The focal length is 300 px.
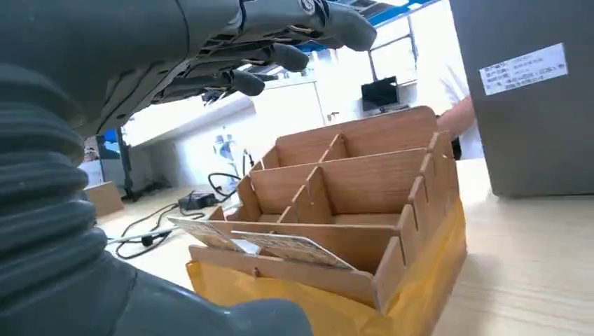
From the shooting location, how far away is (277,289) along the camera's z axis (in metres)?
0.21

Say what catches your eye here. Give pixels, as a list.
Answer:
- flat white card (294, 246)

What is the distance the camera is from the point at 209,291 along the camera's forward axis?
0.28 m
